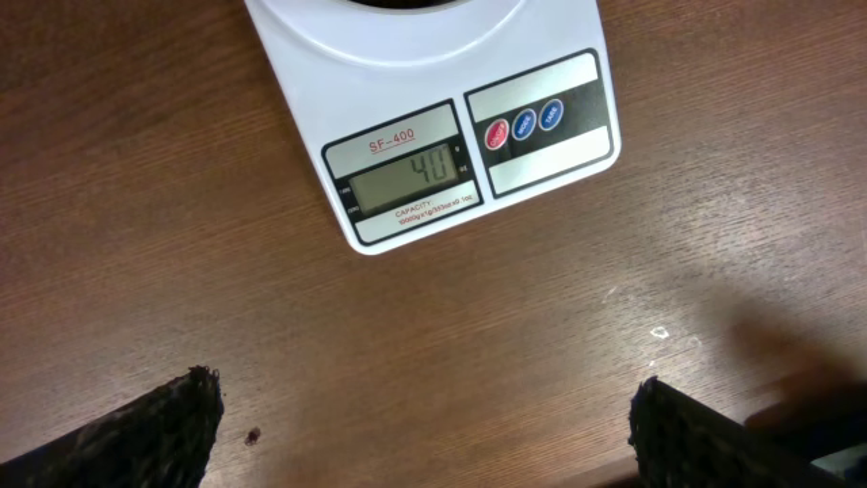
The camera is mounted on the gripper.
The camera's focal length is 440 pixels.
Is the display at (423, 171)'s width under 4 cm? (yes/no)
yes
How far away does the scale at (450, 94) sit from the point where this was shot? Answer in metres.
0.210 m
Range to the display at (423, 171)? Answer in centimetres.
22.1 cm
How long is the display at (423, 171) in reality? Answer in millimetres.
52 mm
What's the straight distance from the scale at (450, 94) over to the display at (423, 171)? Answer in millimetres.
39 mm
